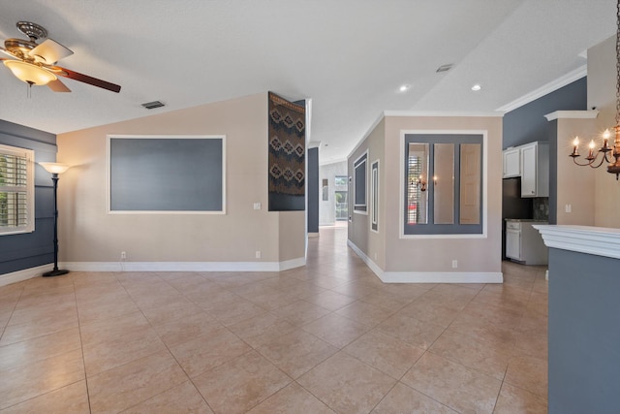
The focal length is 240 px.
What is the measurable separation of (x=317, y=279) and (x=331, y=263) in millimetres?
1161

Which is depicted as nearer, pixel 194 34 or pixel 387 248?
pixel 194 34

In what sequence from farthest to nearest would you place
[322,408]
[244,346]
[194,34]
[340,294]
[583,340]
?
[340,294] → [194,34] → [244,346] → [322,408] → [583,340]

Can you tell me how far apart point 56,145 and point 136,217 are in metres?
2.03

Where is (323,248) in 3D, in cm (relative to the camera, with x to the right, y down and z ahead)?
(37, 119, 685)

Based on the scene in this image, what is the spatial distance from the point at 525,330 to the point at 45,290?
614 centimetres

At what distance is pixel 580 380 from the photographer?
1.13 m

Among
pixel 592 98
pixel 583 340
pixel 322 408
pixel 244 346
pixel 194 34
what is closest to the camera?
pixel 583 340

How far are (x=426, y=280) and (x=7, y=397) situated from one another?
4.43 metres

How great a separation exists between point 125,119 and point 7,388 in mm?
4174

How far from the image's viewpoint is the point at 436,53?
3.67 meters

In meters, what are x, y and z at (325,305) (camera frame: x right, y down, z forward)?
(0.20, 1.22, 2.97)

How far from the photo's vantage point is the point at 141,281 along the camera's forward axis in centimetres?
388

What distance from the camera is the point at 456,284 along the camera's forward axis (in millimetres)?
3730

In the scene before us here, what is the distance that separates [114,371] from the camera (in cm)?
181

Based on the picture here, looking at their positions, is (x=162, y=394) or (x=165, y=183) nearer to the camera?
(x=162, y=394)

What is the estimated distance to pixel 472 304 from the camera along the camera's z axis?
3006mm

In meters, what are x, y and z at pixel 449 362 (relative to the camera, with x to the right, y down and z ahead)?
(1.12, 1.24, 1.93)

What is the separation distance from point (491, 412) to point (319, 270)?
3.27 m

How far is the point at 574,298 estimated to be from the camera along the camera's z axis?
115cm

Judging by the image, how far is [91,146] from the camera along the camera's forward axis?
4.46m

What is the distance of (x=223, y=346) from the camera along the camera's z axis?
2.13m

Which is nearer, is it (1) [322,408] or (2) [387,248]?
(1) [322,408]
